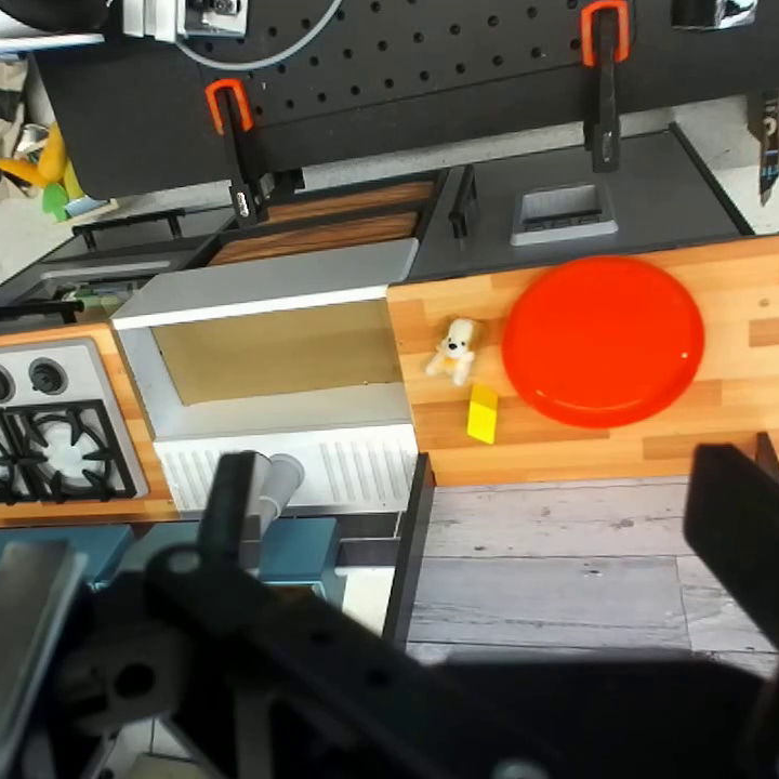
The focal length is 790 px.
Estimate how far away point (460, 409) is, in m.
0.835
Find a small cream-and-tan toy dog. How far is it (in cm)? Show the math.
Pixel: (454, 355)
Edge pixels: (446, 374), (467, 319)
Apparent size = √((467 - 446)² + (374 - 319)²) = 59 px
Real size ≈ 6.0 cm
Distance = focal length × real size / apparent size = 790 × 6.0 / 59 = 80.3 cm
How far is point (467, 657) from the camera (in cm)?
65.0
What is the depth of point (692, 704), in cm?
9.0
